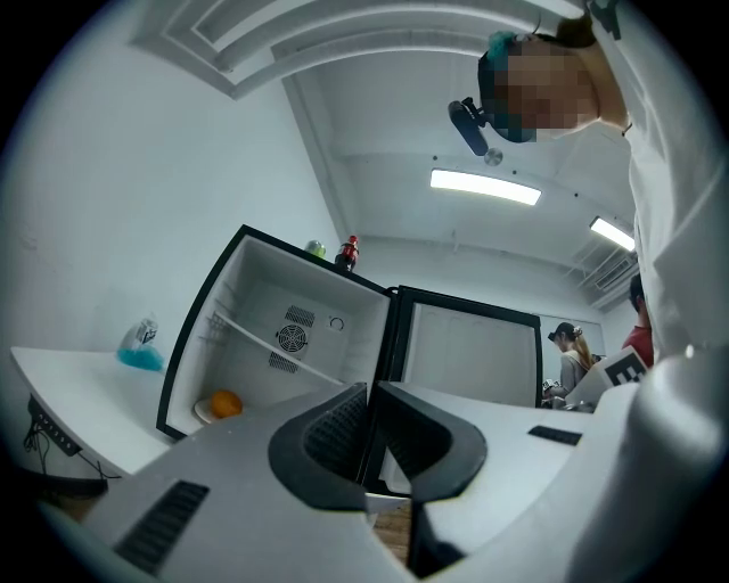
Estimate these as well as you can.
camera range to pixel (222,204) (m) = 0.641
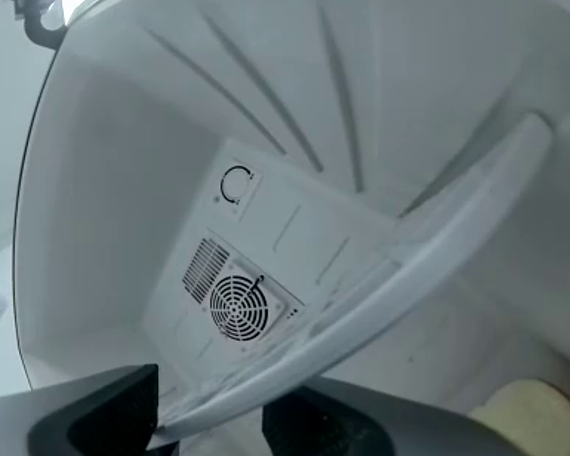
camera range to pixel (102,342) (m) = 0.225
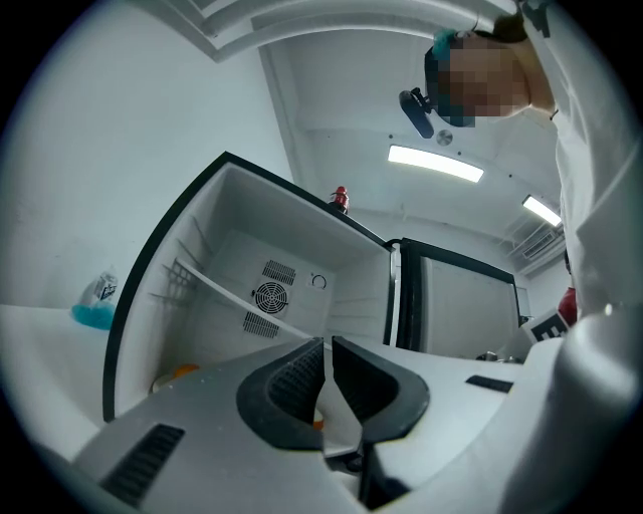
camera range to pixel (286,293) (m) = 0.389
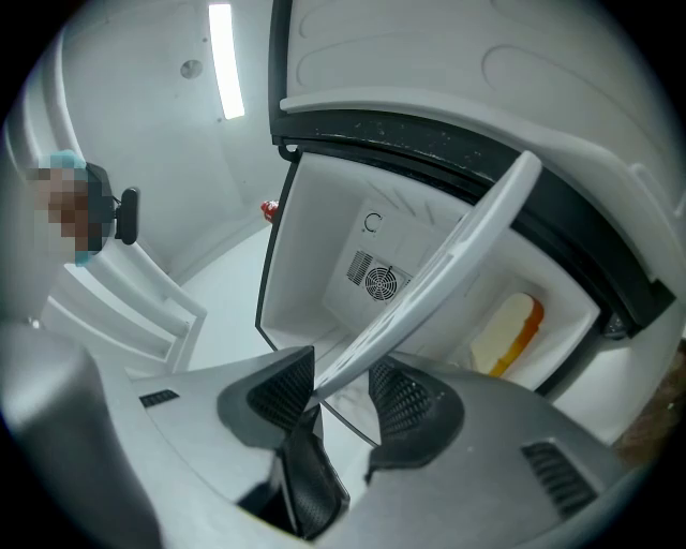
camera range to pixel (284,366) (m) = 0.068
